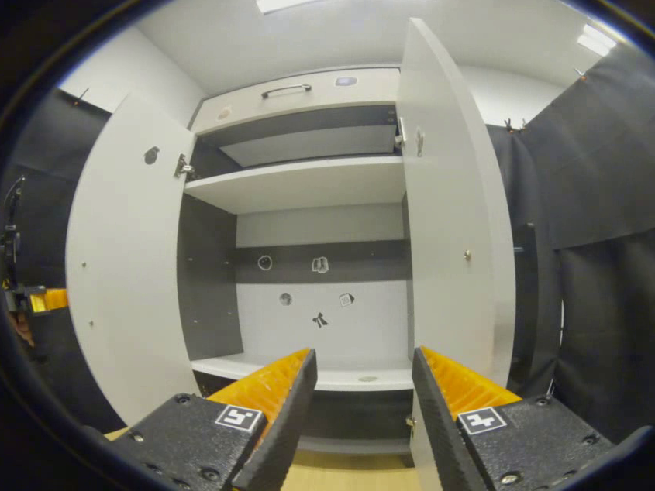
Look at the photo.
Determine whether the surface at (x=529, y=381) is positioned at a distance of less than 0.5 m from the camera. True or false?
false
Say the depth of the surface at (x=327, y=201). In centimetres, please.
Somewhere near 65.8 cm.
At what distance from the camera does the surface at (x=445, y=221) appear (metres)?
Around 0.200 m.
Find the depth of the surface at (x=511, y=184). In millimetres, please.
It's about 842 mm away.
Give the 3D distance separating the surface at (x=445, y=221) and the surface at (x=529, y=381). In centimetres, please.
~113.5 cm
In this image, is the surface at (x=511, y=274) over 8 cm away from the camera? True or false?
true
